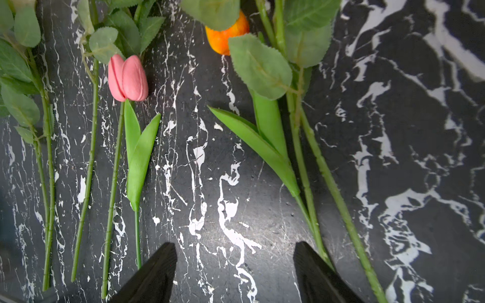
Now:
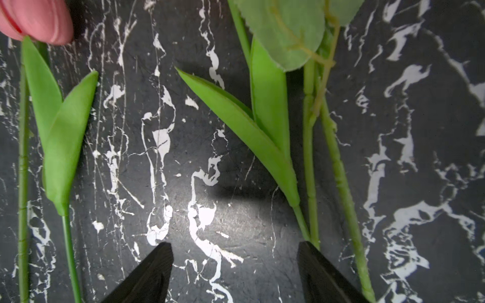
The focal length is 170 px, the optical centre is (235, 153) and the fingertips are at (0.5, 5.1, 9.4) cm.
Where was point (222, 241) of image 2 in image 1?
[244, 230]
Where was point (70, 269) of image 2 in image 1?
[137, 255]
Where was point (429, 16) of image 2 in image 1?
[381, 47]
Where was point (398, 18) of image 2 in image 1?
[357, 53]
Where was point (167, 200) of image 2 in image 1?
[203, 198]
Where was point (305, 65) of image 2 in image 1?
[286, 94]
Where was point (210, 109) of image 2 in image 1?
[230, 130]
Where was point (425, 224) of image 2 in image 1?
[417, 210]
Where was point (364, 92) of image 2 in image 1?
[341, 105]
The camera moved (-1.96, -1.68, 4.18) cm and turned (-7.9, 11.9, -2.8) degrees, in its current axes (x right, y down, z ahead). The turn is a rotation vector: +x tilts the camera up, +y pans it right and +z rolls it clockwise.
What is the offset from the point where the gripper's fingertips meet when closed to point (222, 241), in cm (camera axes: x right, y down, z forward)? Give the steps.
In image 1: (244, 230)
Lens distortion: small
Without the rotation = (244, 230) rotated by (7.9, -11.9, 2.8) degrees = (206, 203)
Shift in y = 203 - 241 = -38 px
Pixels from centre = 203 - 153 = 50 px
Depth = (focal length * move down - pixels from centre * move ahead) / shift = (170 * (-1.68) - 50 * 4.18) / (-38) = (-285.6 - 209) / (-38) = -494.6 / (-38) = 13.0 cm
Right of the camera ≈ -1.0 cm
Down from the camera ≈ 6.3 cm
Offset = (right, down, depth) - fingertips = (-1.0, 6.3, 13.0) - (0.5, 5.1, 9.4) = (-1.5, 1.2, 3.6) cm
If I closed now, would that point be between the fingertips? no
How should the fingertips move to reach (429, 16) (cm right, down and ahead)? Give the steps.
In image 1: (381, 47)
Lens distortion: small
Without the rotation = (381, 47) rotated by (7.9, -11.9, 2.8) degrees = (343, 37)
Shift in x = 343 - 429 = -86 px
Pixels from centre = 343 - 235 = 108 px
Depth = (focal length * move right - pixels from centre * move ahead) / shift = (170 * (-1.96) - 108 * 4.18) / (-86) = (-333.2 - 451.44) / (-86) = -784.64 / (-86) = 9.1 cm
Right of the camera ≈ 10.4 cm
Down from the camera ≈ -6.9 cm
Offset = (right, down, depth) - fingertips = (10.4, -6.9, 9.1) - (0.5, 5.1, 9.4) = (9.9, -12.0, -0.3) cm
If I closed now, would that point be between the fingertips? no
